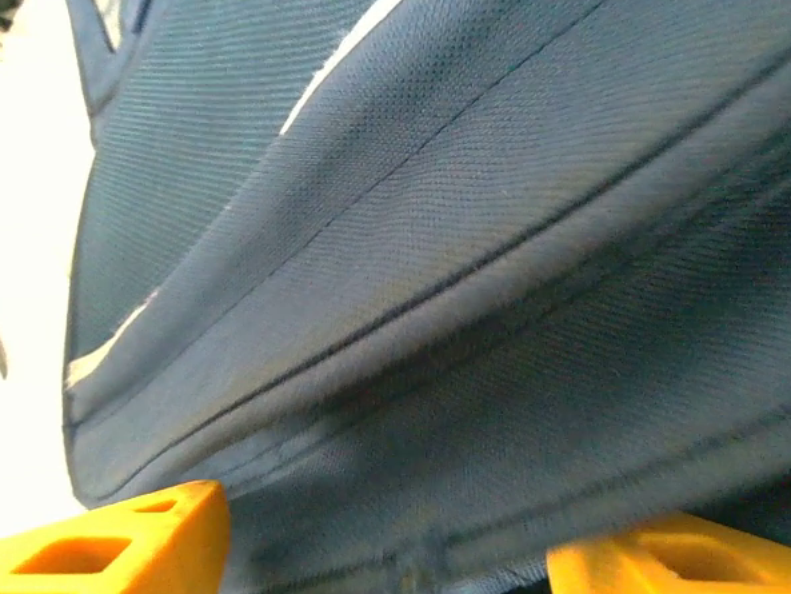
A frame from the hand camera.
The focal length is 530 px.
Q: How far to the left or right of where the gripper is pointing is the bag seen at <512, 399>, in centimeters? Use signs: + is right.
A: +1.8
